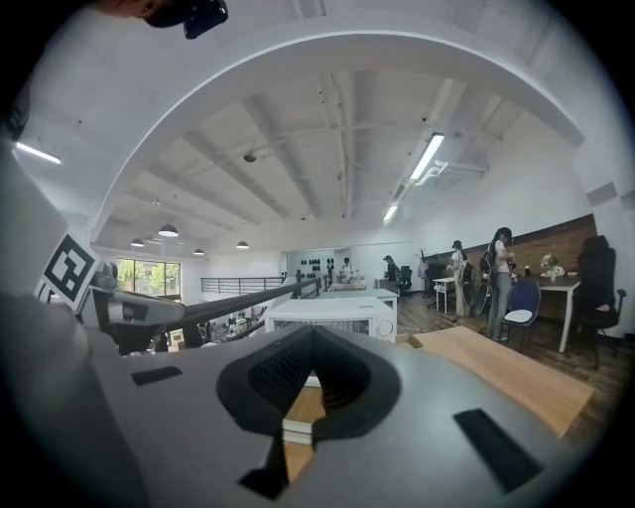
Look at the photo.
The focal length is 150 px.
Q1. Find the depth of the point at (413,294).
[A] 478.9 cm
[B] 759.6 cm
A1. A

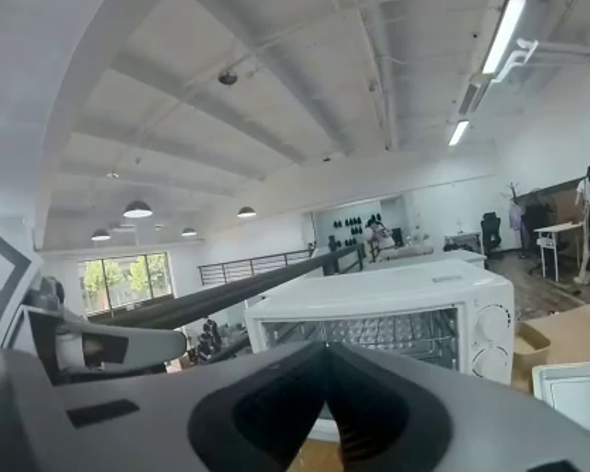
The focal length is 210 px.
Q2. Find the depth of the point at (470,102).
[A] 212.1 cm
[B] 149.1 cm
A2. A

